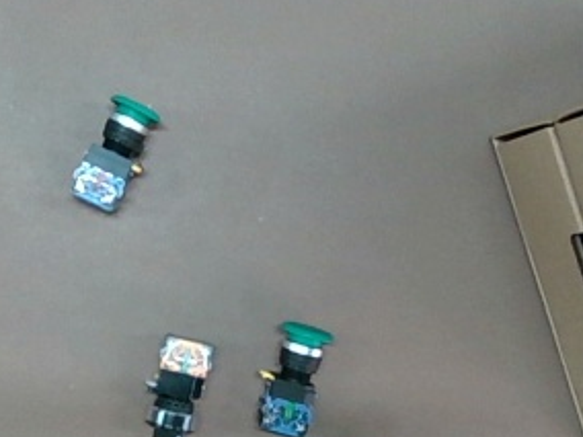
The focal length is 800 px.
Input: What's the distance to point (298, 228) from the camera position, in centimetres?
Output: Somewhere near 59 centimetres.
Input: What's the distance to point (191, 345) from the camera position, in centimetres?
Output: Around 55 centimetres.
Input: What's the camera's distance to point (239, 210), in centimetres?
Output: 58 centimetres, roughly.
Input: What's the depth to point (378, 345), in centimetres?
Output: 60 centimetres, roughly.
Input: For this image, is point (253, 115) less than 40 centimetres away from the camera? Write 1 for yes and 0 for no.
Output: 0
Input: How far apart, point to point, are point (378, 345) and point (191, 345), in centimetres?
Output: Roughly 14 centimetres in a straight line.
